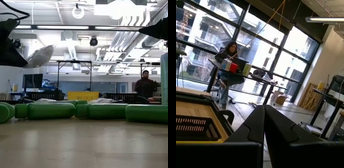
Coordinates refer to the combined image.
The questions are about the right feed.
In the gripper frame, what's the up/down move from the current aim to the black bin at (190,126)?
0.244 m down
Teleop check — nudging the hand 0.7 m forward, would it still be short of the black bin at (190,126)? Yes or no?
No
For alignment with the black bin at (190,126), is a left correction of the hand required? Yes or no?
Yes
